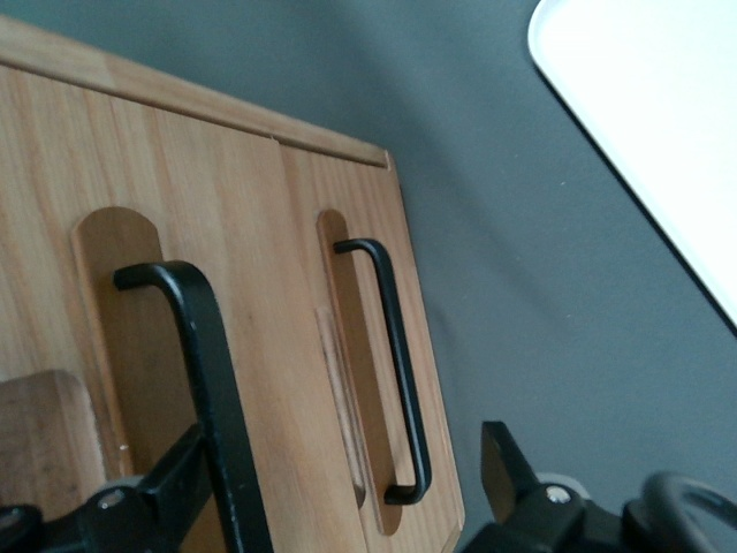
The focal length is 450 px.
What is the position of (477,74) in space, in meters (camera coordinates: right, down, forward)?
(0.083, -0.162, 0.353)

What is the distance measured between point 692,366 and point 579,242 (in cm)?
11.6

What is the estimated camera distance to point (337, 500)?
0.238 m

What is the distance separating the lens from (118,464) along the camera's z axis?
0.142 m

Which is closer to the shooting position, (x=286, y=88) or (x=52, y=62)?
(x=52, y=62)

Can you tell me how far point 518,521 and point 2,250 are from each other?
148mm

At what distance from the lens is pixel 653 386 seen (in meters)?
0.324

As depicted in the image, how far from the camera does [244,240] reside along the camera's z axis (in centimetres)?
20.9

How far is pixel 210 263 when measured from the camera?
0.617 ft

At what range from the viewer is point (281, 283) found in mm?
226

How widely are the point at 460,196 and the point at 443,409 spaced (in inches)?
7.45

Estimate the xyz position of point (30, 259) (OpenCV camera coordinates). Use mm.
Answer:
(-101, -5, 129)

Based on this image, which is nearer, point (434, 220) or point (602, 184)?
point (602, 184)

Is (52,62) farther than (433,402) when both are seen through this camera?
No

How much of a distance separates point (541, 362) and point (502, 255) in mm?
92

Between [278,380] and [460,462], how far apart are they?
0.841 ft

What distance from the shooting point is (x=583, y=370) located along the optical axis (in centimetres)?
34.4

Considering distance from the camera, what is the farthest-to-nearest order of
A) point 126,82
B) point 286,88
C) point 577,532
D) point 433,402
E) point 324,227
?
1. point 286,88
2. point 433,402
3. point 324,227
4. point 126,82
5. point 577,532

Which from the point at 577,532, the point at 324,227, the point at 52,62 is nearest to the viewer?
the point at 577,532

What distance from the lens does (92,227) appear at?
14.6 cm

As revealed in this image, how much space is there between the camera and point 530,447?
37.0 cm

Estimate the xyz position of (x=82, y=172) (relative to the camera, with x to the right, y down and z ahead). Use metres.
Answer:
(-0.097, -0.035, 0.147)

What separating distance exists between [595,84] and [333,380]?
0.905 feet
